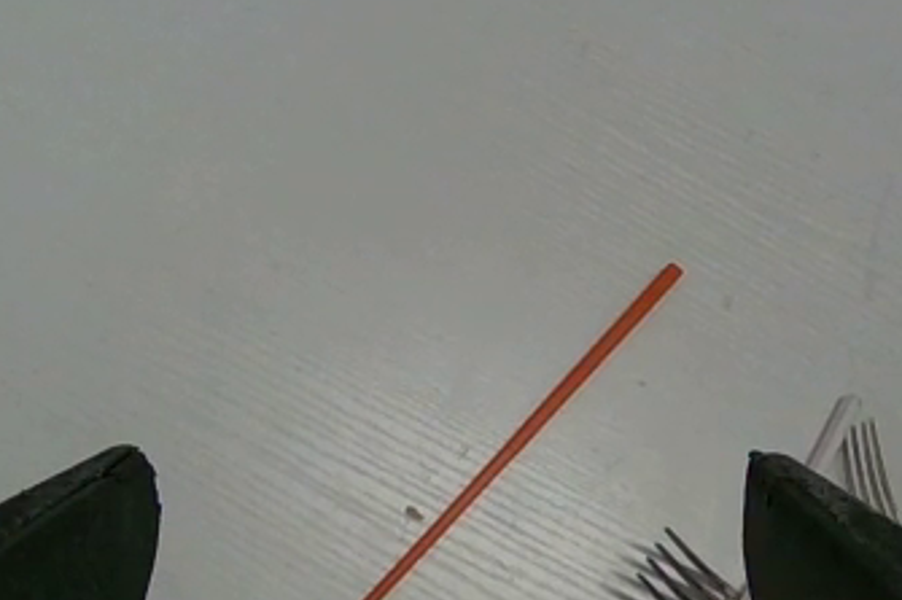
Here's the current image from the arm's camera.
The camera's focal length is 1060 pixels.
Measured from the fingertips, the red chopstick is 28.6 centimetres away.
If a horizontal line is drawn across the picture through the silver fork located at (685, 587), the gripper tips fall above it.
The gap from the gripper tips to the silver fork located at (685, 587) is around 26.0 centimetres.
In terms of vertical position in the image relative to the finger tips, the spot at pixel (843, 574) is further down.
